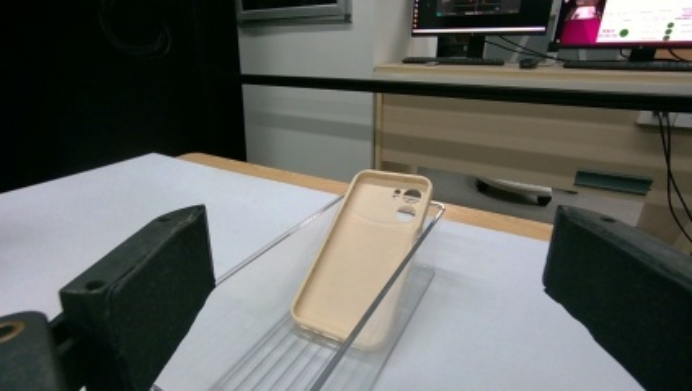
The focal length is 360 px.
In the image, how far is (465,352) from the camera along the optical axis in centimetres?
25.9

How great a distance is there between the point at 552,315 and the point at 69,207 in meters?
0.606

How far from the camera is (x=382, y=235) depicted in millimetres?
318

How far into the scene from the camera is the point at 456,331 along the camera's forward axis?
280mm

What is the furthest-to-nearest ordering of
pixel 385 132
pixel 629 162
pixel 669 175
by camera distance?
pixel 385 132 > pixel 629 162 > pixel 669 175

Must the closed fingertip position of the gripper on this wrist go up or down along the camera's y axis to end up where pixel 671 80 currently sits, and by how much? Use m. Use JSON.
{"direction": "up", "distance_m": 0.339}

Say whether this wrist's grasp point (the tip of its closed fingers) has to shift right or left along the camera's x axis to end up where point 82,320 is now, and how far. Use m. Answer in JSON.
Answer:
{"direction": "left", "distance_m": 0.051}

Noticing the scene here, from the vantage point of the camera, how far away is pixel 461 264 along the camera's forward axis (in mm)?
365

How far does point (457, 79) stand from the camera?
1327mm

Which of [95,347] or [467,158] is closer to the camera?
[95,347]

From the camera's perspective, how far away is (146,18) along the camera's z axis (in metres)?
1.415

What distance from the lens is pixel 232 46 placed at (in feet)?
5.090

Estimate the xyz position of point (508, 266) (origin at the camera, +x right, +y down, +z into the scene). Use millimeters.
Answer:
(167, 73, 362)

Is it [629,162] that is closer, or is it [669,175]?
[669,175]

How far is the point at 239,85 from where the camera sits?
1.626 metres

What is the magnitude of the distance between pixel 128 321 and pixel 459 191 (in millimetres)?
2145

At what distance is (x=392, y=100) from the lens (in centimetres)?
153.4

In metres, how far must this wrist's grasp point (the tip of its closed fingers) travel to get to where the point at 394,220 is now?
0.219

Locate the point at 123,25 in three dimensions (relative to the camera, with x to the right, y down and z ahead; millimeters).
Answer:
(-856, -657, 1357)

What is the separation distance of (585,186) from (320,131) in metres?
1.130

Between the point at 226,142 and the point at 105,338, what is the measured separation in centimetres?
174.6

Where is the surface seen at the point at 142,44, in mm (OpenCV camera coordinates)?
(-817, -608, 1421)

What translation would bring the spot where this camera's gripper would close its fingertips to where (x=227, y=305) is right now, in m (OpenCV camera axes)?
(-0.088, 0.068, 0.126)

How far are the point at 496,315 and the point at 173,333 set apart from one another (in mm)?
284

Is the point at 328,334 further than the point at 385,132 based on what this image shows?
No

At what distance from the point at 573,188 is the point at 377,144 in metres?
0.797

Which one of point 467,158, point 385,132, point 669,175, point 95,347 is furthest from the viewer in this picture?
point 385,132
